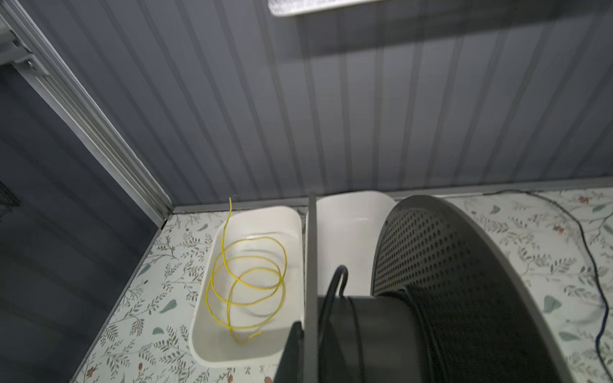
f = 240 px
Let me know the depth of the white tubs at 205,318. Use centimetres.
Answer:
about 36.3 cm
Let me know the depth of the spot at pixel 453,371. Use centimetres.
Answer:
about 9.4 cm
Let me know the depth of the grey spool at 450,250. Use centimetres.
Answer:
about 10.4 cm
